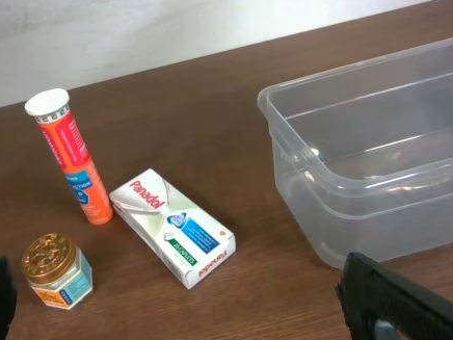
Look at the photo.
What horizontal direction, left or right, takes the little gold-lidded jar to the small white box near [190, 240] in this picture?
Right.
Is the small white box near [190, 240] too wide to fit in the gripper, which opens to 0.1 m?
No.
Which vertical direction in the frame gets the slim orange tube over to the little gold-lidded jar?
Down.
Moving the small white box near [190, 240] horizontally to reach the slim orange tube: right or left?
Left.
